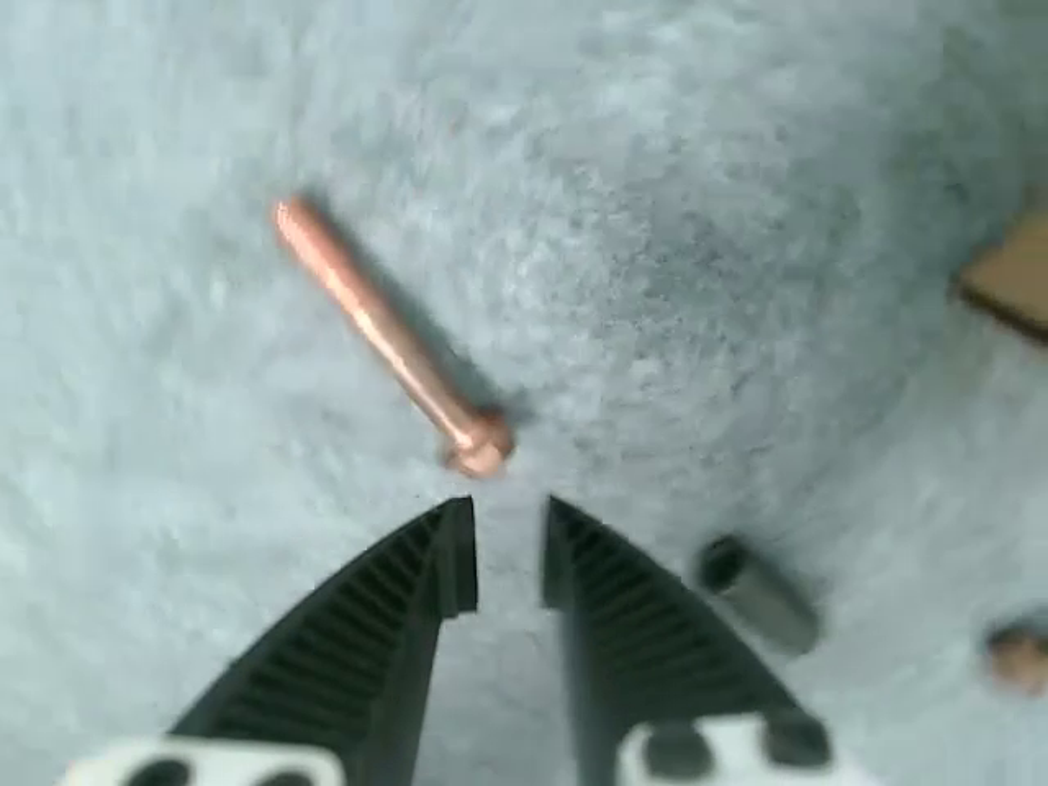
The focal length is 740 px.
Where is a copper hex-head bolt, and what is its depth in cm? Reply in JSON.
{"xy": [478, 434], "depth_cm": 17.5}
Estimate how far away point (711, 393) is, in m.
0.18
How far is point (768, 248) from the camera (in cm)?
16.5
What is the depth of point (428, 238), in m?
0.16
